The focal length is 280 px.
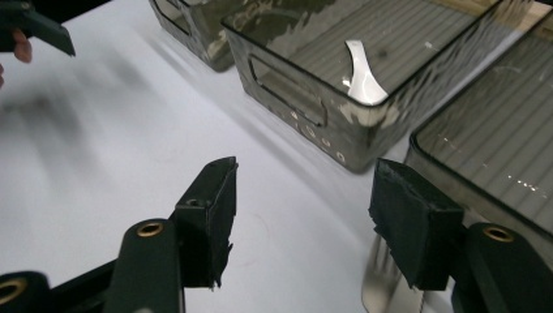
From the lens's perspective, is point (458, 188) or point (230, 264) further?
point (230, 264)

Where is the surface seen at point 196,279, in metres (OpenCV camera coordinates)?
(-0.020, 0.031, 0.072)

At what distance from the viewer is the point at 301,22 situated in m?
0.297

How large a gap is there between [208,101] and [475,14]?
0.984 feet

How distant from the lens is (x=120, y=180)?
0.828 feet

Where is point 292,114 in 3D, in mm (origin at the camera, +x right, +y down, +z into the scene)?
(14, -35, 233)

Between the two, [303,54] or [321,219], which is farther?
[303,54]

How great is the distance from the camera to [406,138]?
22.9 centimetres

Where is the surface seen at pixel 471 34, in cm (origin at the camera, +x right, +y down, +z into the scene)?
(13.0, -8.1, 18.8)

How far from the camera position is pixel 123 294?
0.048 meters

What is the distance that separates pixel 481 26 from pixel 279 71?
142 millimetres

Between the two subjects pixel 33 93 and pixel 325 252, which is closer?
pixel 325 252

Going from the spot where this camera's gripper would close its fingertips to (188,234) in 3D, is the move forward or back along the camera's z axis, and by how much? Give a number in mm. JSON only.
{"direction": "back", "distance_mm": 44}

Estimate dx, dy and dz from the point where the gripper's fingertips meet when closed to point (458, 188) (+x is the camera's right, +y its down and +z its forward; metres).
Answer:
(0.077, 0.008, 0.020)

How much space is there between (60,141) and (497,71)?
1.270ft

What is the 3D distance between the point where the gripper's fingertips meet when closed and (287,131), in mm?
143

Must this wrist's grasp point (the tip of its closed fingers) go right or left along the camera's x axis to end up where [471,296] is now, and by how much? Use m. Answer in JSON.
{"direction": "right", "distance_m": 0.034}

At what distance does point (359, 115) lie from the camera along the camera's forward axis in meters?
0.165

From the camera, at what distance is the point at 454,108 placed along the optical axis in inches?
6.43

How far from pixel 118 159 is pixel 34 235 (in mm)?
88

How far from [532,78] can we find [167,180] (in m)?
0.327

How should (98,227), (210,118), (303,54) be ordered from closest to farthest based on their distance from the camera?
(98,227), (210,118), (303,54)

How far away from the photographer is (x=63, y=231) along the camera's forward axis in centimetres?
23.3

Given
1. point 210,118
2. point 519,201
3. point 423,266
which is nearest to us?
point 423,266

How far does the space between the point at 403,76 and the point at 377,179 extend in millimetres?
209

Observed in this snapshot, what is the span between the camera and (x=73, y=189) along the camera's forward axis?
0.256 metres

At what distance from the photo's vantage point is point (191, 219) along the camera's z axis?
6.8cm
